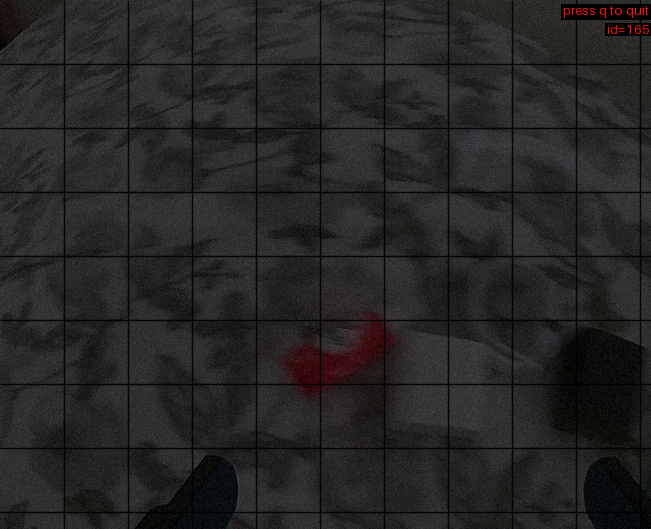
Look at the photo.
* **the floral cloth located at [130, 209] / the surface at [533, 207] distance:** 0.260 metres
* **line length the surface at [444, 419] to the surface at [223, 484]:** 0.110 metres
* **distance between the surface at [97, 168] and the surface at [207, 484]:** 0.280 metres
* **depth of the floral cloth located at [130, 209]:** 0.266 metres
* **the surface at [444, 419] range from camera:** 0.172 metres
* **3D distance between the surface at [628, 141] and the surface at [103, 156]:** 0.415 metres
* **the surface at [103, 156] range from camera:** 0.298 metres
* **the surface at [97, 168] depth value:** 0.292 metres
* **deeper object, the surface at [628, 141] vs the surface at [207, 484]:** the surface at [628, 141]
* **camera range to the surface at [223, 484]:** 0.097 metres
